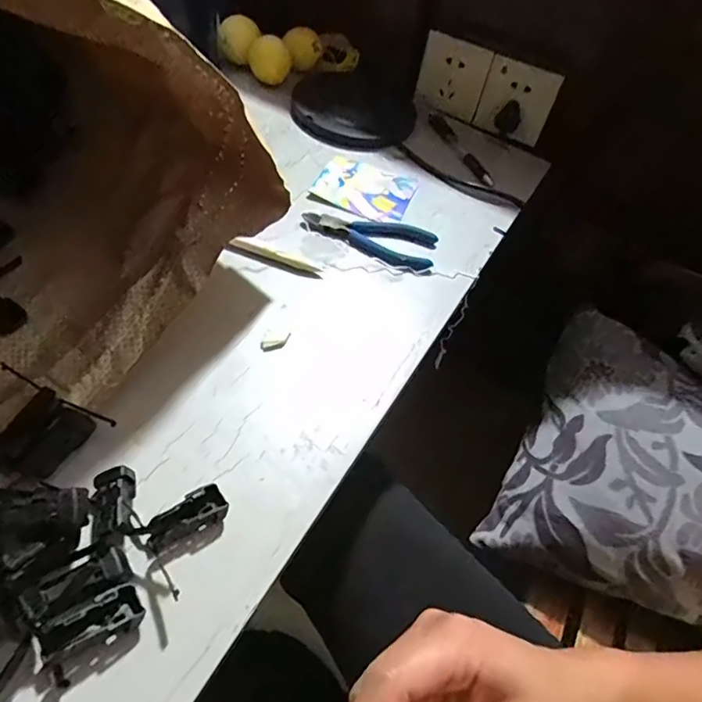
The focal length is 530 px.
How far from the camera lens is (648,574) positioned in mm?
515

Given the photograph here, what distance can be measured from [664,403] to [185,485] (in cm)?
49.9

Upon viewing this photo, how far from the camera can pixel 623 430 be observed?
552 millimetres

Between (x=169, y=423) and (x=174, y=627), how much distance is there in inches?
5.00

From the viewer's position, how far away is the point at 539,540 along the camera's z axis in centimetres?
54.3

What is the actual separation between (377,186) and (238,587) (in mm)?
413

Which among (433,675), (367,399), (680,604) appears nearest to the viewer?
(433,675)

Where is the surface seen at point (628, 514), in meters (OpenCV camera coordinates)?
(0.272, 0.160, 0.519)

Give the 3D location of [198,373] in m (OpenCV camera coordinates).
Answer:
(-0.112, 0.016, 0.390)

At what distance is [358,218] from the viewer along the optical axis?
0.515 metres

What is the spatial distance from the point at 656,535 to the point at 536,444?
14.6 cm

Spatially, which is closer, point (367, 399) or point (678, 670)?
point (678, 670)

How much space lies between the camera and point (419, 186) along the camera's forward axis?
1.856 ft

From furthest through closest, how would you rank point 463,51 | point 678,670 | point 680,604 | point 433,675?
point 463,51 > point 680,604 > point 678,670 > point 433,675

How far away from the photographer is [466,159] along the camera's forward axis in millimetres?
615

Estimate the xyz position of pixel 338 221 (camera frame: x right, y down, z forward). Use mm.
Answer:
(-11, -122, 499)

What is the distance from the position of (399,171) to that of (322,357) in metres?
0.271

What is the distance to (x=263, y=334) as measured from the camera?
414mm

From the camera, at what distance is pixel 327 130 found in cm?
60.3

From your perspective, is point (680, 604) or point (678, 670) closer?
point (678, 670)

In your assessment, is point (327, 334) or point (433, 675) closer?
point (433, 675)

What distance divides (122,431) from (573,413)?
0.470 meters

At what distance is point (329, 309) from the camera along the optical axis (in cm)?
44.5
